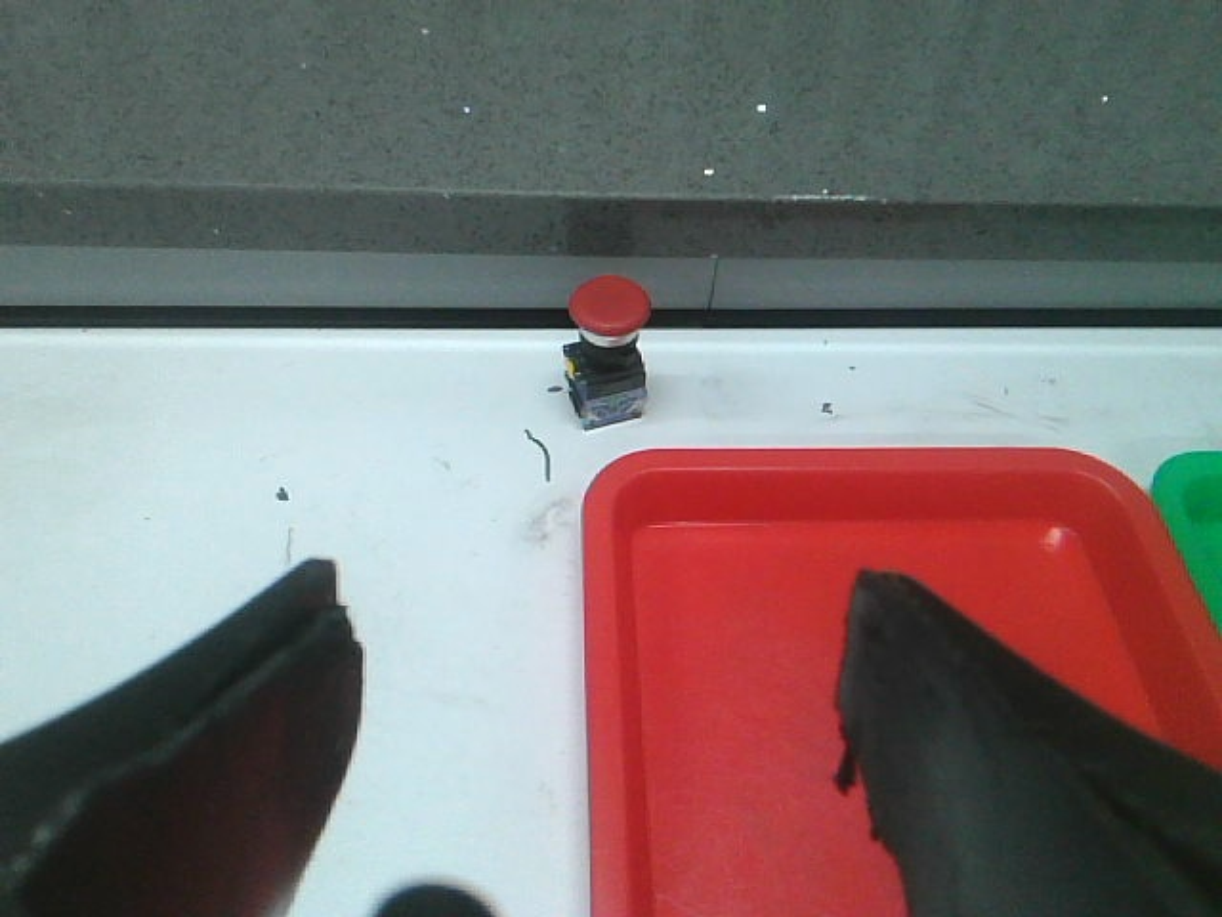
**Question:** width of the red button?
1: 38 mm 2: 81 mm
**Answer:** 1

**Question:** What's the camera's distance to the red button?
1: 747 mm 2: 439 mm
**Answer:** 2

